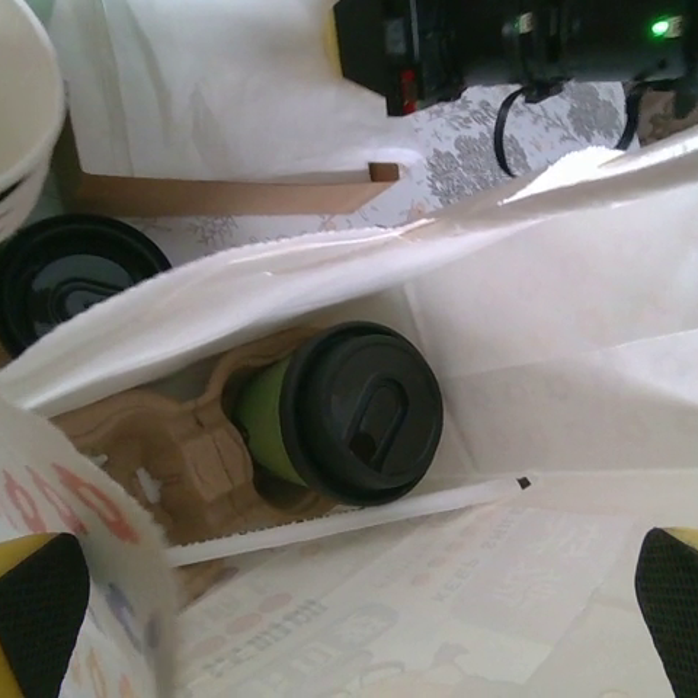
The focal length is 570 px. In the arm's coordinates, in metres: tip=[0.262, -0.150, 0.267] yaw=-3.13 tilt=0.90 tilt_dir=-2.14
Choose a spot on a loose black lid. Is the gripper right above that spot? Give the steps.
Loose black lid: at (69, 277)
Spot straight below the gripper: (86, 522)
Error right in the picture: about -0.026 m
Error up in the picture: about 0.125 m
Picture right, in the arm's axes = (cos(yaw), sin(yaw)) = (cos(-3.13), sin(-3.13)) = (-1.000, -0.012)
Picture up, in the arm's axes = (-sin(yaw), cos(yaw)) = (0.012, -1.000)
Move = error right * picture right + error up * picture up = -0.026 * (-1.000, -0.012) + 0.125 * (0.012, -1.000) = (0.028, -0.125) m
Goal = tip + move = (0.262, -0.150) + (0.028, -0.125) = (0.290, -0.275) m
Distance to move = sqrt(0.028^2 + (-0.125)^2) = 0.128 m
Lined up (within 0.02 m)? 0.128 >= 0.02, so no
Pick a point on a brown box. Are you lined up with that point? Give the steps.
Brown box: at (229, 189)
Spot straight below the gripper: (86, 522)
Error right in the picture: about 0.050 m
Error up in the picture: about 0.187 m
Picture right, in the arm's axes = (cos(yaw), sin(yaw)) = (cos(-3.13), sin(-3.13)) = (-1.000, -0.012)
Picture up, in the arm's axes = (-sin(yaw), cos(yaw)) = (0.012, -1.000)
Move = error right * picture right + error up * picture up = 0.050 * (-1.000, -0.012) + 0.187 * (0.012, -1.000) = (-0.048, -0.188) m
Goal = tip + move = (0.262, -0.150) + (-0.048, -0.188) = (0.214, -0.338) m
Distance to move = sqrt((-0.048)^2 + (-0.188)^2) = 0.194 m
Lined up (within 0.02 m)? 0.194 >= 0.02, so no
